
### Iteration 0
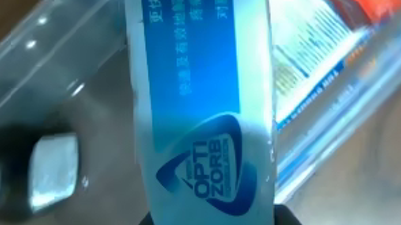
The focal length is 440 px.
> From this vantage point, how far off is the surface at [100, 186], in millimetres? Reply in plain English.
Roughly 290 millimeters from the viewpoint.
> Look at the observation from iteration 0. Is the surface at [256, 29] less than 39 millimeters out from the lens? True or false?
false
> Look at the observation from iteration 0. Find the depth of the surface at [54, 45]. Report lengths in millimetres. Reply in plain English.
It's 227 millimeters away.

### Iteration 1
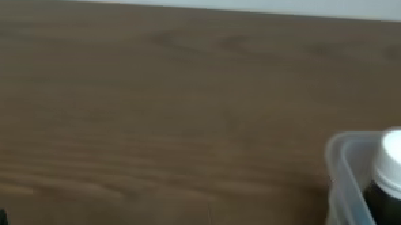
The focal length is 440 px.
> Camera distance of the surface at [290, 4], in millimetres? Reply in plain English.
Approximately 604 millimeters.
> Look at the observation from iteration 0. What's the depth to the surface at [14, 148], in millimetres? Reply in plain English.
It's roughly 226 millimeters from the lens.
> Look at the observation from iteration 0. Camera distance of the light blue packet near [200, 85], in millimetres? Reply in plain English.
69 millimeters from the camera.
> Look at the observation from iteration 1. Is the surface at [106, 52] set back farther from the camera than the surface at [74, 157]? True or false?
true
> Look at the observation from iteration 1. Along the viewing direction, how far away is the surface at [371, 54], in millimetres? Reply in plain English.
537 millimeters or so.
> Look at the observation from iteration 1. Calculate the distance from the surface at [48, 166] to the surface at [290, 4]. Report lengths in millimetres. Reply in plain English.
402 millimeters or so.
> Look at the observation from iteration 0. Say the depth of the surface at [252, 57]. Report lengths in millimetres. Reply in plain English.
Somewhere near 69 millimeters.
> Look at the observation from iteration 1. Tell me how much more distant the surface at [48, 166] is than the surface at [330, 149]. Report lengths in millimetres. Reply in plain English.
Something like 117 millimeters.
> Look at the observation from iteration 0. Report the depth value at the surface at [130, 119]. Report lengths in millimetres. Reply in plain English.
The surface at [130, 119] sits about 288 millimeters away.
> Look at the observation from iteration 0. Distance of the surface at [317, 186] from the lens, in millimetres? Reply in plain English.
Around 279 millimeters.
